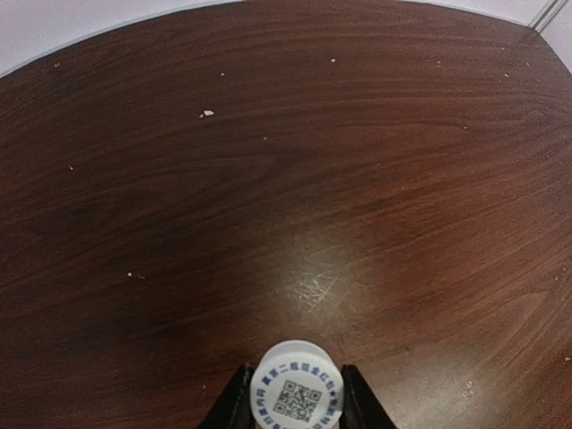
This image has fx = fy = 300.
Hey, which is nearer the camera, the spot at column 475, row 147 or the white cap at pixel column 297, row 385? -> the white cap at pixel column 297, row 385
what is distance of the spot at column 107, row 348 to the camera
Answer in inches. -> roughly 6.6 inches
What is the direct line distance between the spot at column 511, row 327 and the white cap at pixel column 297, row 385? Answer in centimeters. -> roughly 23.6 centimeters
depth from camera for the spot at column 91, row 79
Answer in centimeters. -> roughly 23.3 centimeters
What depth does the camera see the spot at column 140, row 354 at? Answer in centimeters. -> roughly 16.9 centimeters
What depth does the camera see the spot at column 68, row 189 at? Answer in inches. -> roughly 7.7 inches
